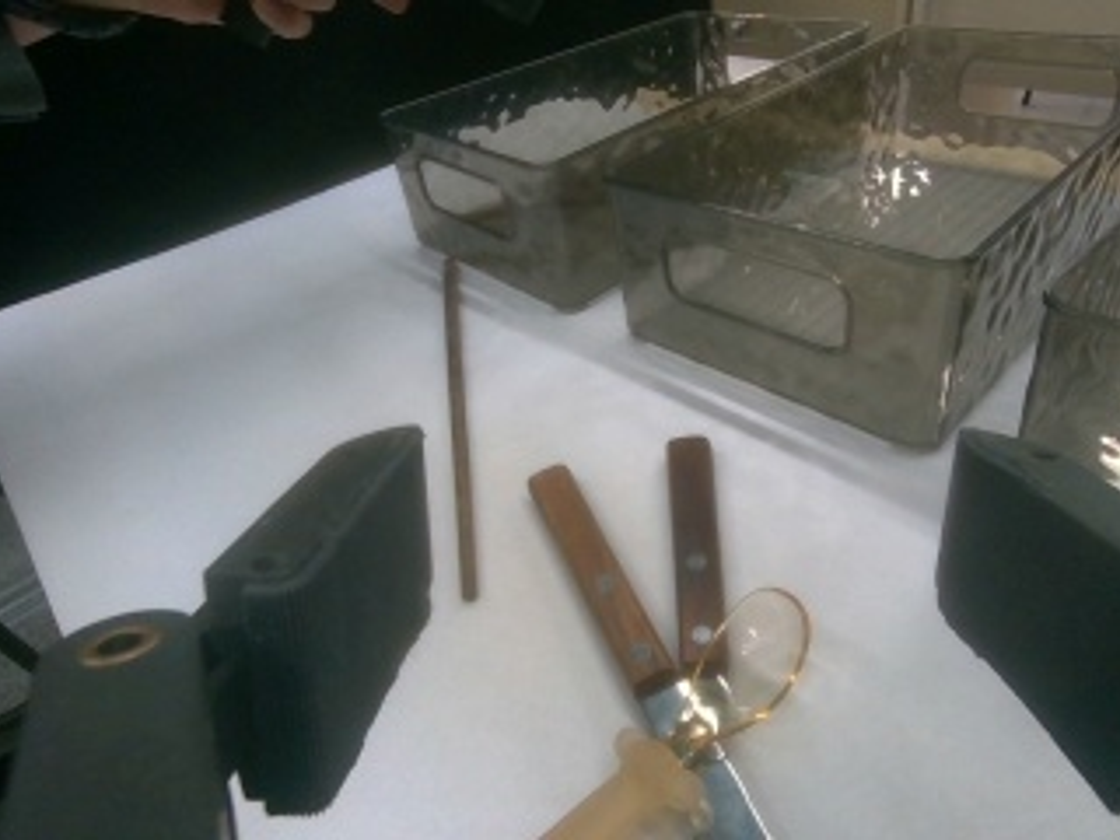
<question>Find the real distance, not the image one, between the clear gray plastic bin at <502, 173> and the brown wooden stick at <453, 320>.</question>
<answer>In the real scene, the clear gray plastic bin at <502, 173> and the brown wooden stick at <453, 320> are separated by 7.7 centimeters, point to point.</answer>
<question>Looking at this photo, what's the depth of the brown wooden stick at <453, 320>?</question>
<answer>In camera coordinates, the brown wooden stick at <453, 320> has a depth of 38.3 centimeters.</answer>
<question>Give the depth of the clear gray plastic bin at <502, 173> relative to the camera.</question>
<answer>The camera is separated from the clear gray plastic bin at <502, 173> by 35.4 centimeters.</answer>
